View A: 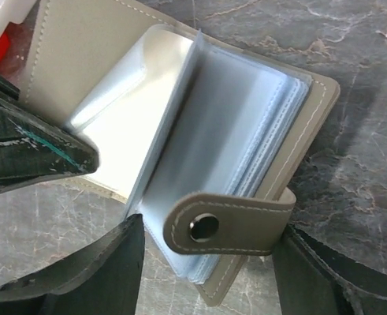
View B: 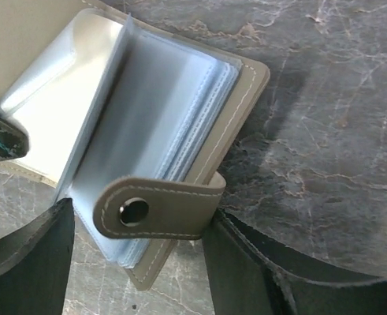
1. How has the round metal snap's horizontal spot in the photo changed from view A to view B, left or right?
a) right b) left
b
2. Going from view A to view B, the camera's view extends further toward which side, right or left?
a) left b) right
b
